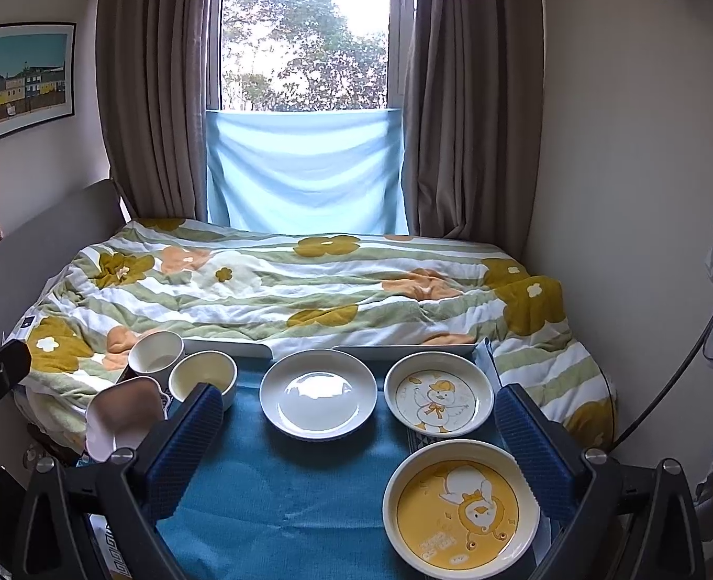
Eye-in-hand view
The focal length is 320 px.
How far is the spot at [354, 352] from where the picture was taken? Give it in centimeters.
54
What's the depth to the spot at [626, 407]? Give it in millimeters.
670
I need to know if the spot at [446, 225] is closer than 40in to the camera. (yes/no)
no
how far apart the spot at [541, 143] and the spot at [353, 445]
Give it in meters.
1.45
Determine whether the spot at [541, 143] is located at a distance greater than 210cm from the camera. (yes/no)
no
